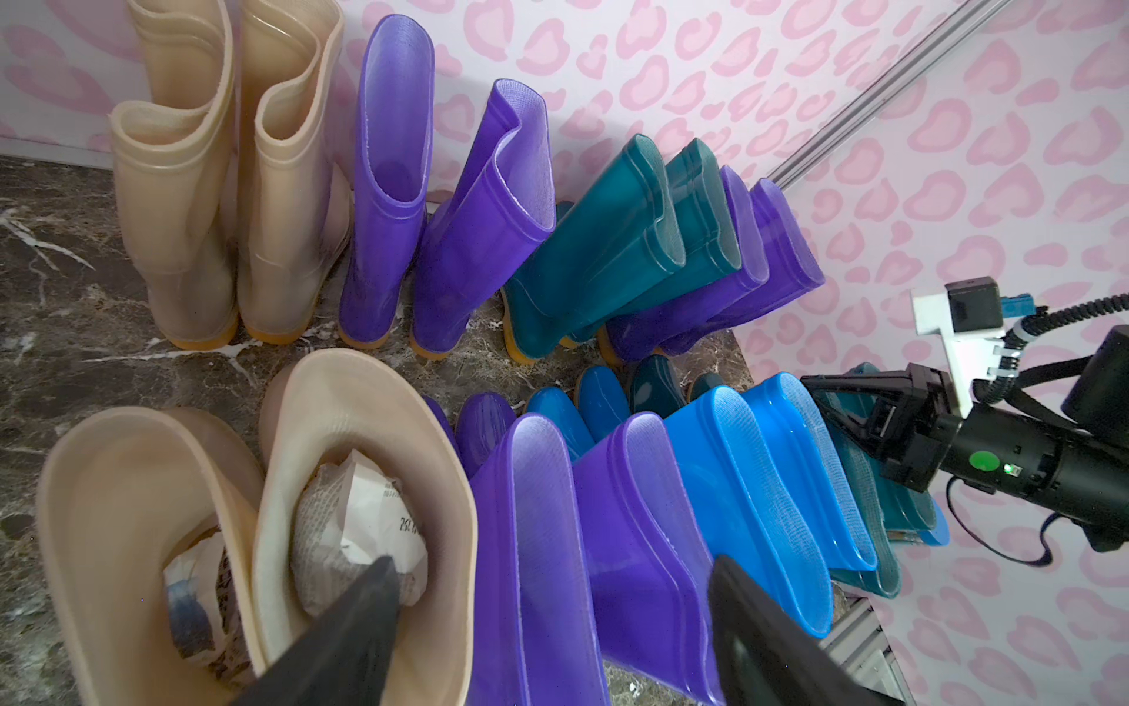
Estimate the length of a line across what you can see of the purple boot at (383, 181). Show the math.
Physical span: about 4.2 cm
Opposite edges: (354, 179), (426, 185)
Span in pixels = sqrt((426 - 354)^2 + (185 - 179)^2) = 72 px
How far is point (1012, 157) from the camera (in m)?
0.556
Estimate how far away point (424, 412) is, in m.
0.188
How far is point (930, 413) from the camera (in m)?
0.336
